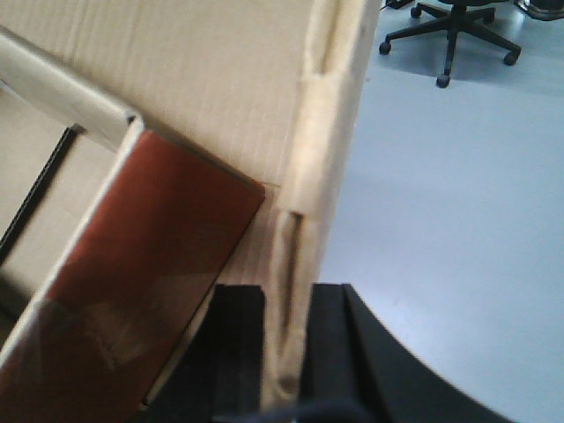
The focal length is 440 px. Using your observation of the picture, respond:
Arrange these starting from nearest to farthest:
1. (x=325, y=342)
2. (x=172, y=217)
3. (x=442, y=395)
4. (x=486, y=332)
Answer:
(x=442, y=395) < (x=325, y=342) < (x=172, y=217) < (x=486, y=332)

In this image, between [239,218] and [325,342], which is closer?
[325,342]

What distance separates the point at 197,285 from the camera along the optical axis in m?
0.246

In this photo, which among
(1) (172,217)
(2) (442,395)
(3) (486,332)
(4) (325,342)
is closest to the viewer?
(2) (442,395)

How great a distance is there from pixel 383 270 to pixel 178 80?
874mm

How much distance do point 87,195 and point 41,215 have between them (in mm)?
35

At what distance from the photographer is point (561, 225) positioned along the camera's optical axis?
127.1cm

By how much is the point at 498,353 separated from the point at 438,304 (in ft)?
0.772

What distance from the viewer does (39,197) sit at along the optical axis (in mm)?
289

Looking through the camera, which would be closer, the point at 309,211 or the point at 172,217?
the point at 309,211

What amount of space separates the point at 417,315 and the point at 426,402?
1.042 m

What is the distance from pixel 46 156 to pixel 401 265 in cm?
89.1

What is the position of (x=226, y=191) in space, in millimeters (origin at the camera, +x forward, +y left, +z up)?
(227, 29, 4)

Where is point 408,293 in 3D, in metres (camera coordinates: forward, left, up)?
(1.040, -0.302, -0.228)

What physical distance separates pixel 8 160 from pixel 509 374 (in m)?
1.225

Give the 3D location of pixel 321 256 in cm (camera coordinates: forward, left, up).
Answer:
(10.4, -0.9, -1.4)

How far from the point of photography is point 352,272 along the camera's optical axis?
1093 mm

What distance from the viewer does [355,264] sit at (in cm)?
109.6

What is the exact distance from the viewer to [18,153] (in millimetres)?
298

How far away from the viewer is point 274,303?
101 mm

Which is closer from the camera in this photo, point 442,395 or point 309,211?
point 442,395

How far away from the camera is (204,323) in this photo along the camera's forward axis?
0.098 meters

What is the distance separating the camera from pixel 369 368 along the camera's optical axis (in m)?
0.077
